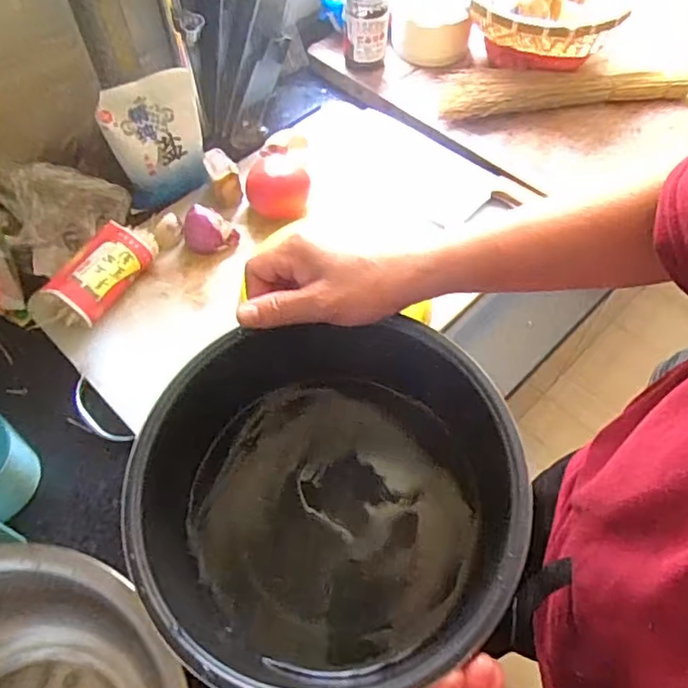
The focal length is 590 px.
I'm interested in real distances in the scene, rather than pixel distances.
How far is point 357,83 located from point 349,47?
4.8cm

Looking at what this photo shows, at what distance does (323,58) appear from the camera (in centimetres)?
86.1

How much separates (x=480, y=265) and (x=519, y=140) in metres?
0.467

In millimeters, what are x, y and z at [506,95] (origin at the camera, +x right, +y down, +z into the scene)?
(206, -314, 746)

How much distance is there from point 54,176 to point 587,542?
603 mm

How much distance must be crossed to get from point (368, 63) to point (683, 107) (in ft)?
1.395

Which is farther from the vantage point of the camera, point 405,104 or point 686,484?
point 405,104

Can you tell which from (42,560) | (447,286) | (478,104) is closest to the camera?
(447,286)

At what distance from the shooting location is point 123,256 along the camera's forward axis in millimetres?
627

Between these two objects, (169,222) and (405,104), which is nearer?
(169,222)

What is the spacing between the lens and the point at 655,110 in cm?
78.8

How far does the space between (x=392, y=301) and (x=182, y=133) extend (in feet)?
1.438

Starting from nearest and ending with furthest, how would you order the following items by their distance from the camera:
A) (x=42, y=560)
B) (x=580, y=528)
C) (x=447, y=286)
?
(x=580, y=528) → (x=447, y=286) → (x=42, y=560)

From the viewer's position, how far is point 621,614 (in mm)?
271

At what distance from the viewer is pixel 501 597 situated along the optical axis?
309 mm

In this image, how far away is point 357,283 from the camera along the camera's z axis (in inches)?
14.04

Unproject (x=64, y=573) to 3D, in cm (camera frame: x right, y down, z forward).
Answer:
(-19.9, 16.3, 41.8)

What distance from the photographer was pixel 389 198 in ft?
2.354

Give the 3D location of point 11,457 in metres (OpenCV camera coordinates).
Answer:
(-0.285, 0.097, 0.506)

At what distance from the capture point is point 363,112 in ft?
2.628

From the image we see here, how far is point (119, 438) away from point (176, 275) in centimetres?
19.7

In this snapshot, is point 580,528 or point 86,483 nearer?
point 580,528

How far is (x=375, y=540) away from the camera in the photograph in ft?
1.448
